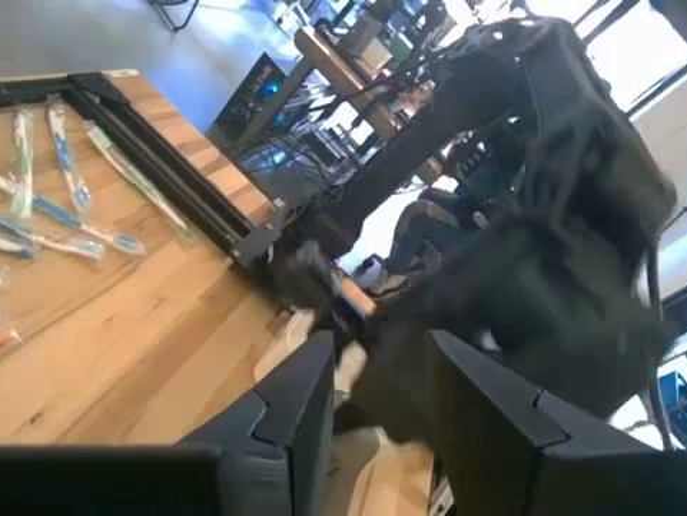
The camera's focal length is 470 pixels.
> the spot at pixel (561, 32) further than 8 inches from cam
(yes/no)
Yes.
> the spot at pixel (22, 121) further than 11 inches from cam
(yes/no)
Yes.
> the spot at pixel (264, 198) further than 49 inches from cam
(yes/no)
No.
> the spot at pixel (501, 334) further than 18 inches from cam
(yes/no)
No.
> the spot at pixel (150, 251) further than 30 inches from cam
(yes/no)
No.
